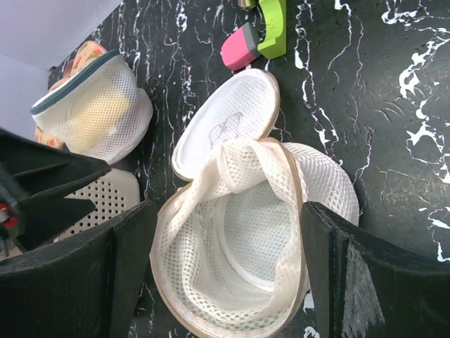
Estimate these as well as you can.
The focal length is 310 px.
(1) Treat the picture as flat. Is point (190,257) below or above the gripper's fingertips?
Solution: Below
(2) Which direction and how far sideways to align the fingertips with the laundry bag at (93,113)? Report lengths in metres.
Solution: Left by 0.209 m
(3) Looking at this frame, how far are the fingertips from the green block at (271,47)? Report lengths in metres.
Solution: 0.263 m
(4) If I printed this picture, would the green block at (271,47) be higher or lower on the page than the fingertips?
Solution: Higher
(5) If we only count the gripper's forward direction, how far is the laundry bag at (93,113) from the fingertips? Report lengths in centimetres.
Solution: 27.5 cm
